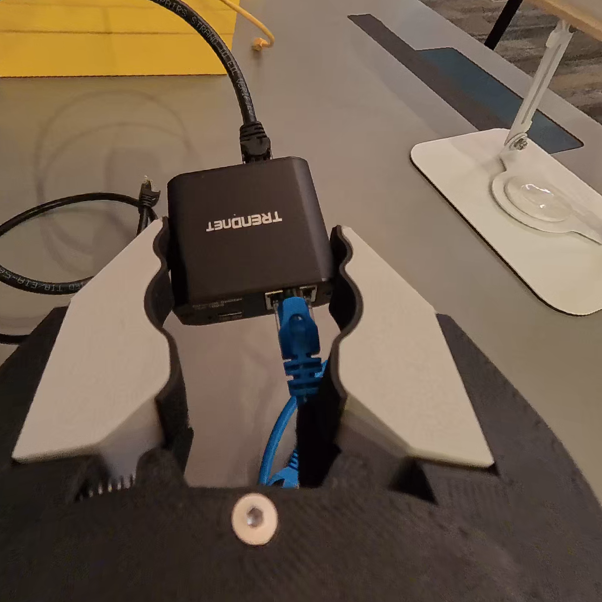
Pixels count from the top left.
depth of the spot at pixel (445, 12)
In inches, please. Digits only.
97.6
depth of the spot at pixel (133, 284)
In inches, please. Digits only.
3.7
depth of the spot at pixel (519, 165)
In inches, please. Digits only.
16.9
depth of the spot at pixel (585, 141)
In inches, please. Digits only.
19.5
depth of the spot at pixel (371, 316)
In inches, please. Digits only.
3.7
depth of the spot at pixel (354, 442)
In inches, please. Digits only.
3.0
